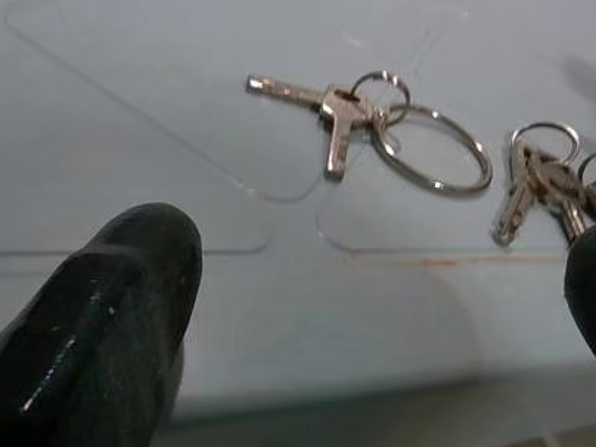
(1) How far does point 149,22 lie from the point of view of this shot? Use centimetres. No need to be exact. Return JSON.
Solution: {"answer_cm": 20}
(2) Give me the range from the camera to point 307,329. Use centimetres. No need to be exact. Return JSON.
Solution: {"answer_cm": 12}
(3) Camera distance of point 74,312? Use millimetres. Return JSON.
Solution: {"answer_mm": 69}
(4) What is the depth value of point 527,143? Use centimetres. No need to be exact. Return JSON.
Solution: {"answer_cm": 21}
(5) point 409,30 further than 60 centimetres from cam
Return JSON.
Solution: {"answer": false}
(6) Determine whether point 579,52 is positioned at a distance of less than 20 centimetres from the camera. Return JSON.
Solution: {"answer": false}
